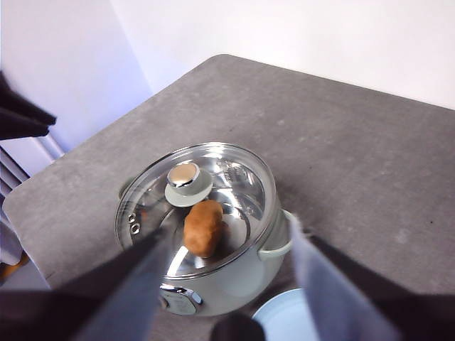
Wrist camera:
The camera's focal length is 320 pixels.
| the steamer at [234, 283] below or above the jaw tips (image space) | below |
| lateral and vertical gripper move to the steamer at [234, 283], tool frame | 2 mm to the right / 215 mm down |
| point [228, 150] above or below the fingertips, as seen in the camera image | above |
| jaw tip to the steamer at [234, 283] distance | 305 mm |
